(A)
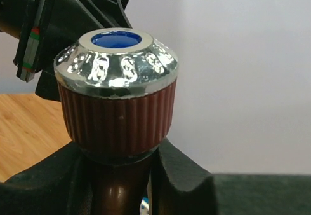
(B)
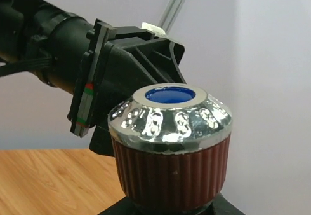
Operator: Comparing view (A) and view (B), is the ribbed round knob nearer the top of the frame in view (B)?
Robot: no
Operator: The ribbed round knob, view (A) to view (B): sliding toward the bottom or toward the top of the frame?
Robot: toward the bottom
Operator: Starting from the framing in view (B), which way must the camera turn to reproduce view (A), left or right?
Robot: right
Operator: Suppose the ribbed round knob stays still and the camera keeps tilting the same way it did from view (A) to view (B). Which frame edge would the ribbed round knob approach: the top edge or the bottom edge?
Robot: the bottom edge
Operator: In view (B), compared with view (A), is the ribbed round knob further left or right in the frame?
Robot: right
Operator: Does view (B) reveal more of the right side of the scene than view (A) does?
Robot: no
